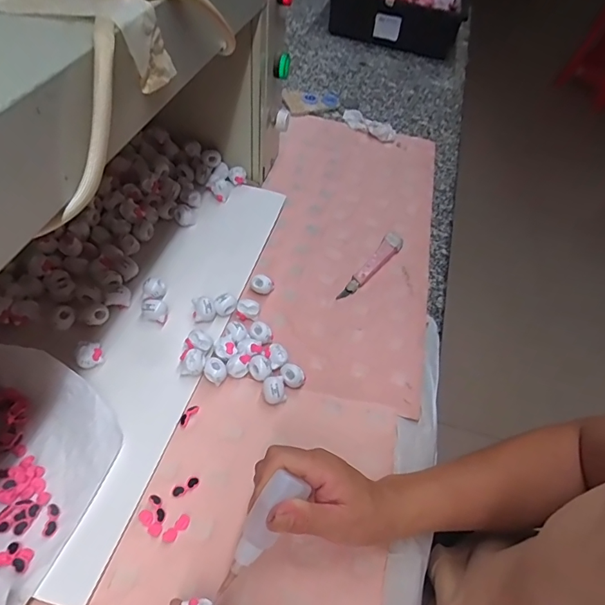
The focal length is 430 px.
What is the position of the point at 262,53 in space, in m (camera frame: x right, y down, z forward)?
(-0.047, -0.291, 0.553)

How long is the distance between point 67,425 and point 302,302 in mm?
274

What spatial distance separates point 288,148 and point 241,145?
14.2 centimetres

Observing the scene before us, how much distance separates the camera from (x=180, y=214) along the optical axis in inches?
21.94

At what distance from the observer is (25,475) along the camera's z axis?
33.3cm

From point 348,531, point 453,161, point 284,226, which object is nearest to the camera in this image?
point 348,531

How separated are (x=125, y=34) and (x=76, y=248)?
10.33 inches

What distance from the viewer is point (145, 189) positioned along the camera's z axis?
57.0 cm

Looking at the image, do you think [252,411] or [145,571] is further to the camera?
[252,411]

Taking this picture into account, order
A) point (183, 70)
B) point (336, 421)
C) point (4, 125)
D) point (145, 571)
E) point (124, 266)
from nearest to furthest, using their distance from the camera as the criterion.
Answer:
point (4, 125), point (145, 571), point (183, 70), point (336, 421), point (124, 266)

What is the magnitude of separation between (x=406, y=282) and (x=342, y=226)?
135mm

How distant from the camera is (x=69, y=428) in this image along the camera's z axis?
36.8cm

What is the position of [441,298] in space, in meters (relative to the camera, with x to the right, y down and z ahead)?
(0.176, -0.002, 0.549)

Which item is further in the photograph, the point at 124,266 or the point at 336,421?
the point at 124,266

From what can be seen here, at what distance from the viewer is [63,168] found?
25.7 cm

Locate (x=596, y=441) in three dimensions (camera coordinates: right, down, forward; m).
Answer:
(0.244, 0.116, 0.344)

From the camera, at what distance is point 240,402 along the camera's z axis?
0.424 meters

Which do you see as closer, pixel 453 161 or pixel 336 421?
pixel 336 421

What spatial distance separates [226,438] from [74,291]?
22.3cm

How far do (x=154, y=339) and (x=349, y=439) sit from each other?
0.732 feet

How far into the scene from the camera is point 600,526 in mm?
236

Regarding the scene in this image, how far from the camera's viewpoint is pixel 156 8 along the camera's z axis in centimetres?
31.0

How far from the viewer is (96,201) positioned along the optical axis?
1.748ft
